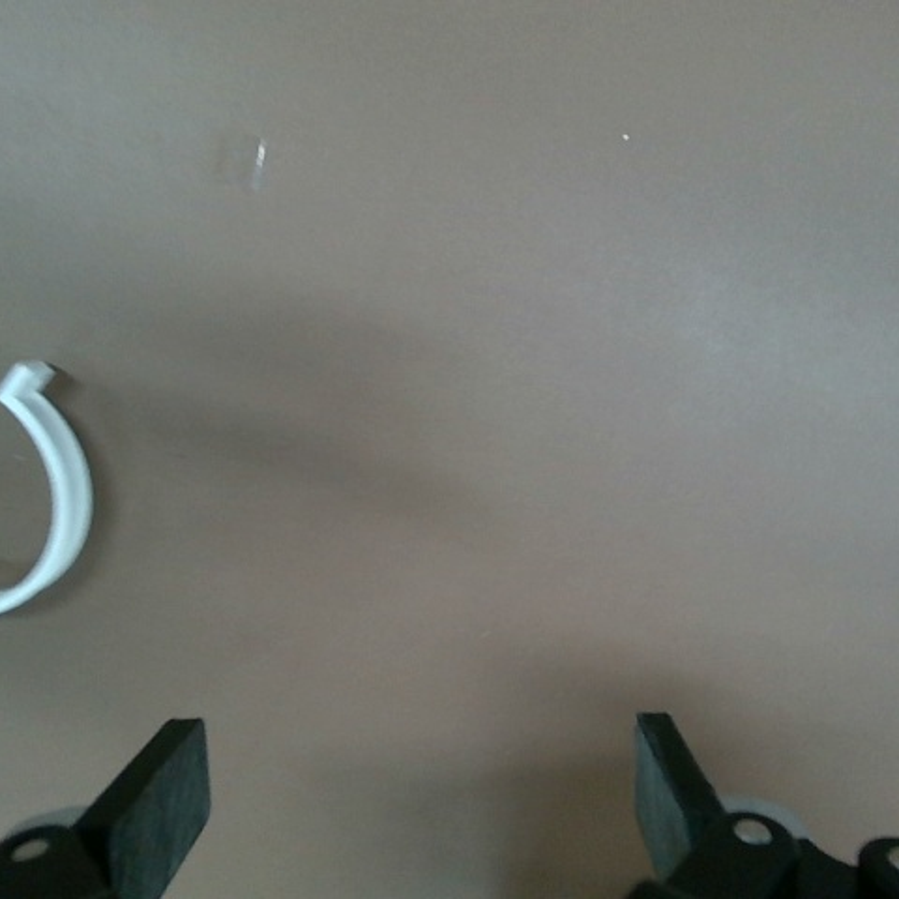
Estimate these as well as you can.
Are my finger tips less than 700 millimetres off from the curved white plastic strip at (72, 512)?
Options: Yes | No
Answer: Yes
